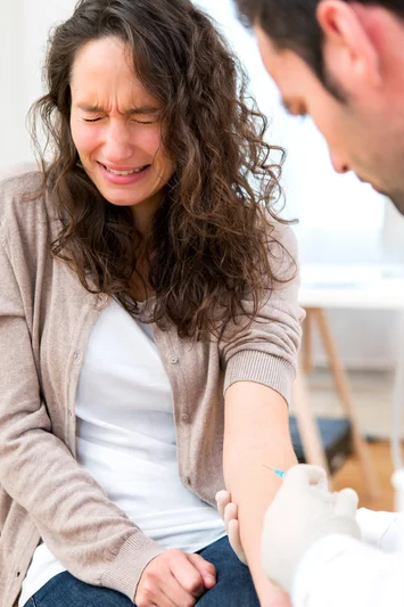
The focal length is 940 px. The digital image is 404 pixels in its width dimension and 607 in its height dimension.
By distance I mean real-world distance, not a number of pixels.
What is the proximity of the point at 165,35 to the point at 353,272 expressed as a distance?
1795mm

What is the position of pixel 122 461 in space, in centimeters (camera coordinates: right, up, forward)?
(-11, -22, 129)

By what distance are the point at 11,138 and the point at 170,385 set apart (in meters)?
2.24

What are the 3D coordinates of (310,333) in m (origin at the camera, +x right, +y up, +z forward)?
(0.35, -0.09, 3.01)

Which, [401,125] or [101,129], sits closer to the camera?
[401,125]

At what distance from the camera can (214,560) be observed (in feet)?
3.94

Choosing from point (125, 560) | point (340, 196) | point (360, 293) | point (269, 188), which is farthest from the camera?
point (340, 196)

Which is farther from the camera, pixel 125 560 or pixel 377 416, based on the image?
pixel 377 416

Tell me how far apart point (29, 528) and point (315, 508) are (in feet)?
1.79

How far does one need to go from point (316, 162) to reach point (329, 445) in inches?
40.2

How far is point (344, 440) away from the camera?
112 inches

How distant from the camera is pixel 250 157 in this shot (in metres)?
1.41

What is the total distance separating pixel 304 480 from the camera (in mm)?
924

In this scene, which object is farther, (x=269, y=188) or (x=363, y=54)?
(x=269, y=188)

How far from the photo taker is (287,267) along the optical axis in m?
1.42

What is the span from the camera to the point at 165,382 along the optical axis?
132 cm

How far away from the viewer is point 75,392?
130 centimetres

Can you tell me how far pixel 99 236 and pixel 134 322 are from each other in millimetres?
136

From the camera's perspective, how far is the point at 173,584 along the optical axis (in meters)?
1.12

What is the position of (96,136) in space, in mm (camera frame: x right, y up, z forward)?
(-144, 228, 1281)

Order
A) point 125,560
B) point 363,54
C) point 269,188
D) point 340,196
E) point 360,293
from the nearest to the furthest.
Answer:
point 363,54 < point 125,560 < point 269,188 < point 360,293 < point 340,196

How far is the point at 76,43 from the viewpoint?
1300mm

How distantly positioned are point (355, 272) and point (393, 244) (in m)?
0.36
